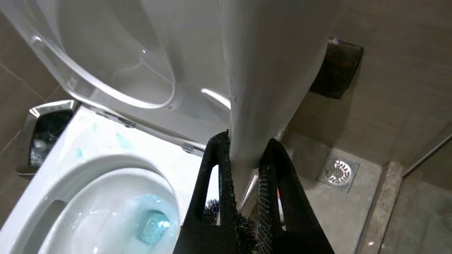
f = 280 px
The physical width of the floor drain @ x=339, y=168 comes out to 0.10 m.
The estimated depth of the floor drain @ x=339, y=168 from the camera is 0.88 m.
